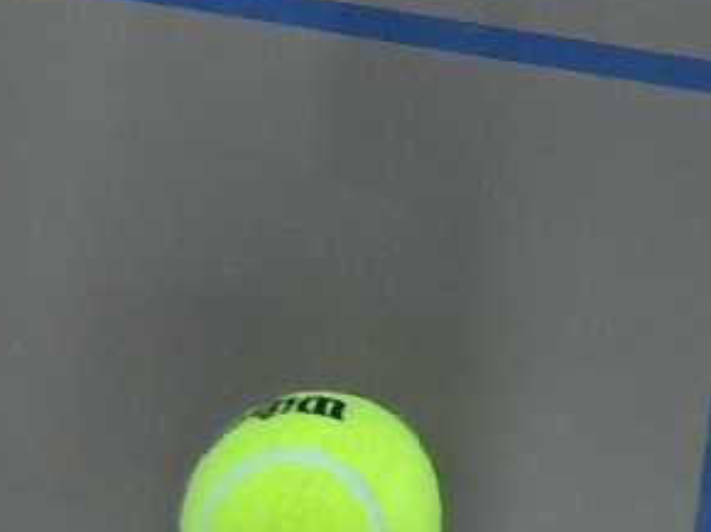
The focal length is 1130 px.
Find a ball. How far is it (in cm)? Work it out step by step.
Pixel: (312, 506)
Edge pixels: (180, 524), (440, 524)
Apparent span = 440 - 180 = 260 px
True span ≈ 6.7 cm
Depth = focal length × true span / apparent span = 1130 × 6.7 / 260 = 29.1 cm
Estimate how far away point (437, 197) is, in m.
0.353
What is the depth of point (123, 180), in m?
0.354
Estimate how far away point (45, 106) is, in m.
0.356
